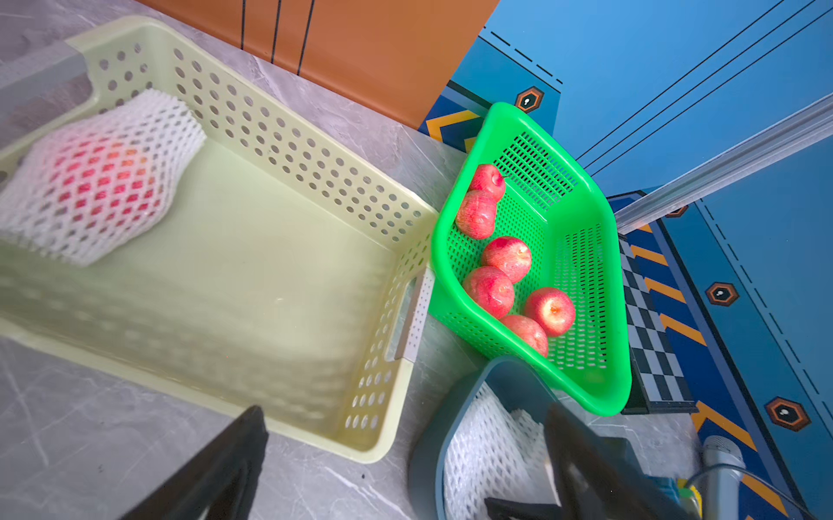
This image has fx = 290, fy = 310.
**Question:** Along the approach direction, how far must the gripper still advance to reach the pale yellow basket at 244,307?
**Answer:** around 14.1 cm

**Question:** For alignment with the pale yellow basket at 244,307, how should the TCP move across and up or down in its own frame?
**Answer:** 13.8 cm to the left / 6.1 cm down

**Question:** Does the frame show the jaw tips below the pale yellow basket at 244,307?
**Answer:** yes

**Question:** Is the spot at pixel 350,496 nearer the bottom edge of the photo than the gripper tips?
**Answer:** yes

